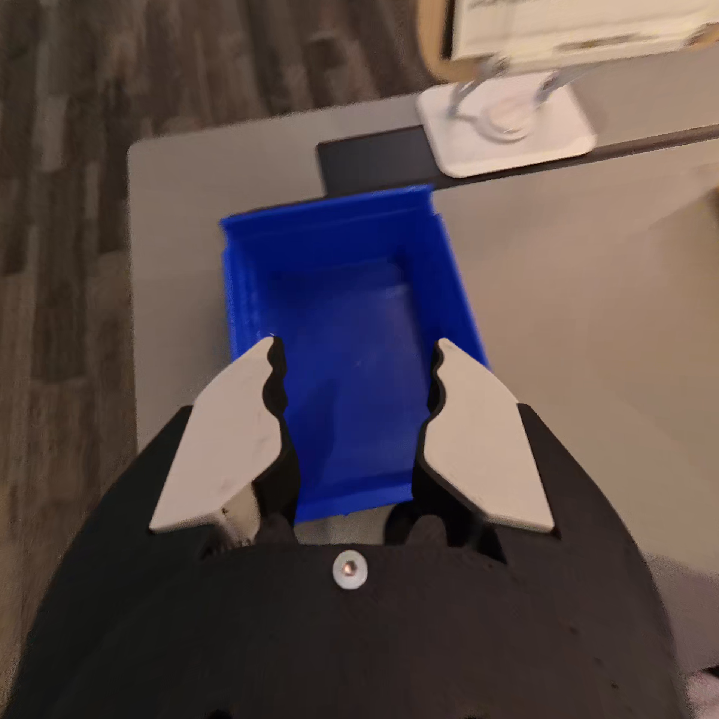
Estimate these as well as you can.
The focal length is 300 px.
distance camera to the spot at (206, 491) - 2.6 in.
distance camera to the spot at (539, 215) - 16.1 in.
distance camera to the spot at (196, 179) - 16.9 in.
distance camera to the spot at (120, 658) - 1.6 in.
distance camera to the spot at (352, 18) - 60.5 in.
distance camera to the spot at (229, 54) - 58.9 in.
